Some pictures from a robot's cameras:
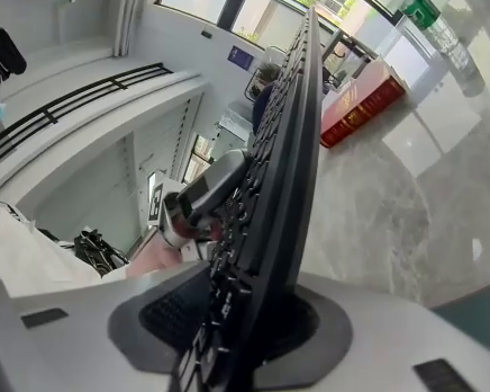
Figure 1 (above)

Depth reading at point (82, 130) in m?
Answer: 1.59 meters
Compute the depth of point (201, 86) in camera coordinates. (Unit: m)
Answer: 2.81 meters
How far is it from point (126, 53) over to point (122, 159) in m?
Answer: 2.26 meters
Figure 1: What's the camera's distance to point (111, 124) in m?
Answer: 1.87 meters
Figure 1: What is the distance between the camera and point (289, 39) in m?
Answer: 2.14 meters
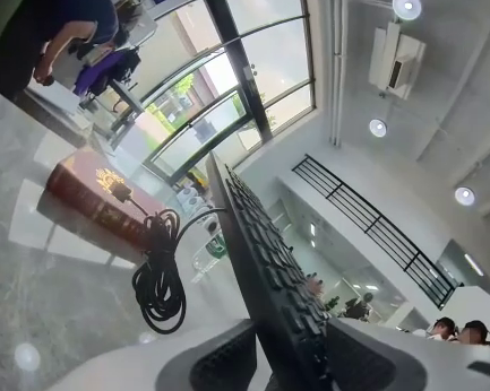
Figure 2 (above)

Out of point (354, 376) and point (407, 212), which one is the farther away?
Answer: Point (407, 212)
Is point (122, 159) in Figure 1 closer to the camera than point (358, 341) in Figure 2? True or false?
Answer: False
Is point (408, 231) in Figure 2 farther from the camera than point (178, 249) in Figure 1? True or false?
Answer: True
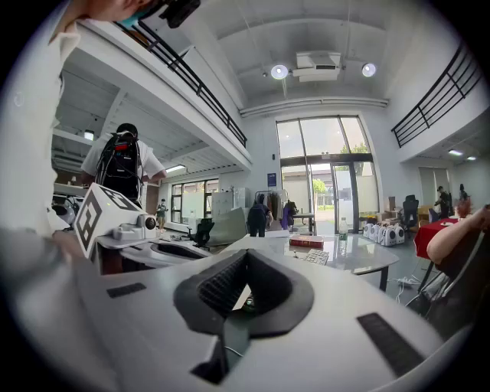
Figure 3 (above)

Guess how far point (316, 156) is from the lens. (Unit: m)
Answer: 3.56 meters
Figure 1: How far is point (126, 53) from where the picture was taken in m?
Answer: 2.30 meters
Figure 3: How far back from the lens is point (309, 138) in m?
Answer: 3.68 meters
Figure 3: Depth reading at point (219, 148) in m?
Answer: 2.56 meters
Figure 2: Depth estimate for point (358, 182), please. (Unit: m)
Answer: 2.89 meters
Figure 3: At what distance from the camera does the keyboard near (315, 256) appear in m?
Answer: 0.59 meters
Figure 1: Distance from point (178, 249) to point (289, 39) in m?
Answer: 3.40 meters
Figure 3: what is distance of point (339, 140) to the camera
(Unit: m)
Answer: 3.26 meters
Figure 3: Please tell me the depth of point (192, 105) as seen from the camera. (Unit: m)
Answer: 1.63 meters
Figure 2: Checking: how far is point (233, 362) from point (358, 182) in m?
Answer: 3.61 meters
